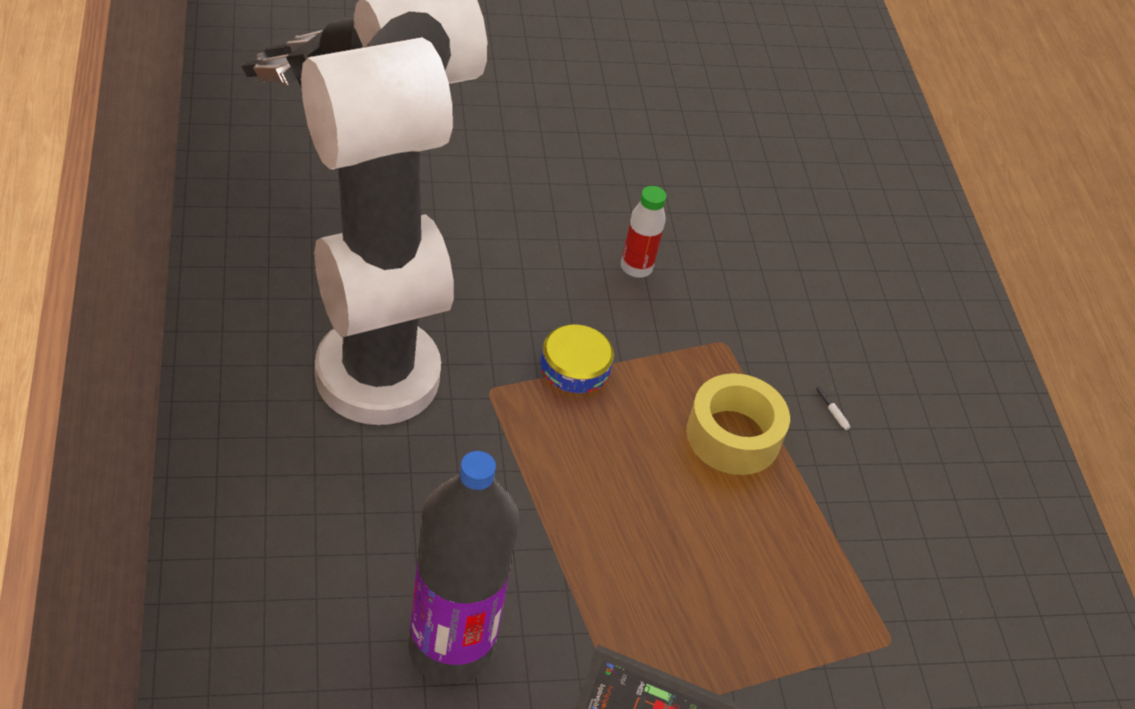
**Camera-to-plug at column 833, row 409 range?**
roughly 1.79 meters

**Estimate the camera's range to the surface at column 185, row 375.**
roughly 1.70 meters

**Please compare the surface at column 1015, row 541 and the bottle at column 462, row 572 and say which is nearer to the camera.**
the bottle at column 462, row 572

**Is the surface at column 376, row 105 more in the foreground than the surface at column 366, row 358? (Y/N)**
Y

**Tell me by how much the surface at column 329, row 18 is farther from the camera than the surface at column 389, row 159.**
roughly 0.69 meters

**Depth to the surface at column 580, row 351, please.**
roughly 1.76 meters

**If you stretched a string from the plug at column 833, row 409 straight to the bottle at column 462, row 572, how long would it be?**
roughly 0.63 meters

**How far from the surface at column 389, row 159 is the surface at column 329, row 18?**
roughly 0.77 meters

